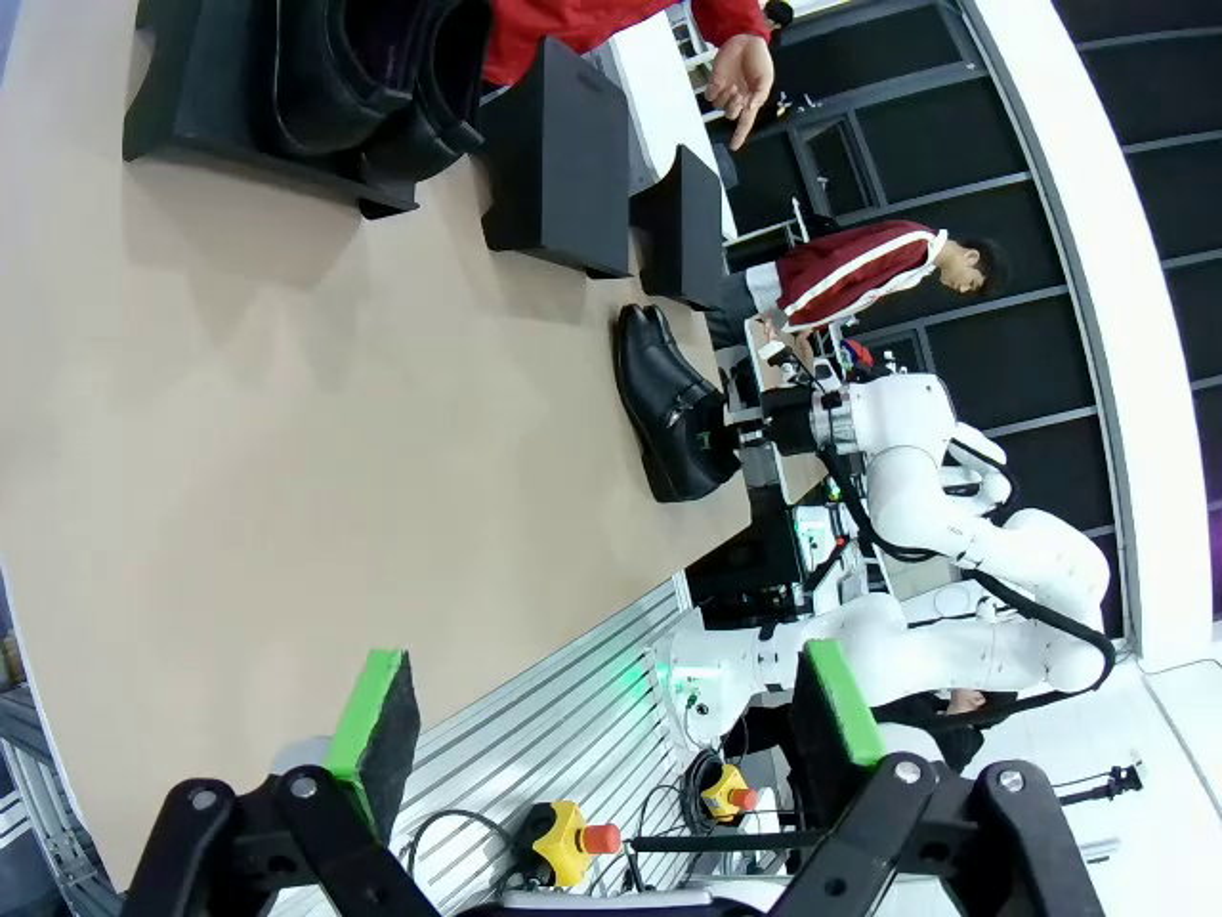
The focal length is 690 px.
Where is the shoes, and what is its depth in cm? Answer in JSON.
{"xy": [673, 402], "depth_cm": 88.1}
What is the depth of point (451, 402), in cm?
58.1
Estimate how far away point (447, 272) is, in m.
0.609
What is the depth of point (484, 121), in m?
0.667
